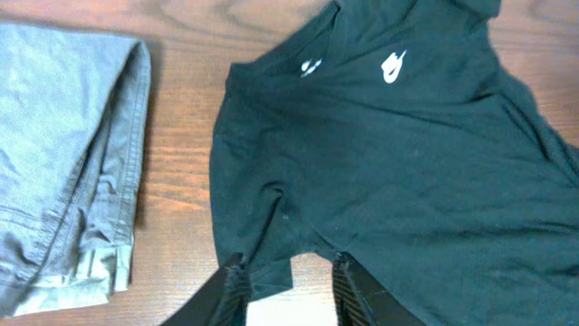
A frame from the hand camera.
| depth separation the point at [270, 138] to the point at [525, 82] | 53 mm |
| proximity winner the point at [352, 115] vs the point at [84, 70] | the point at [84, 70] |
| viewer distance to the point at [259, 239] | 313 mm |
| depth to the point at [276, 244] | 313 mm |
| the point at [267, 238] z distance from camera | 313 mm |
